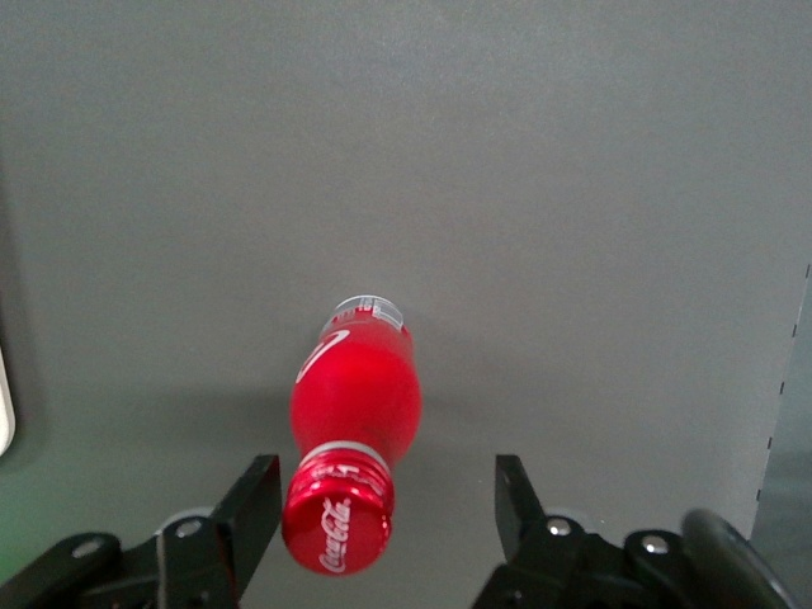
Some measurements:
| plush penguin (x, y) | no plush penguin visible |
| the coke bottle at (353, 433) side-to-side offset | left by 0.7 cm |
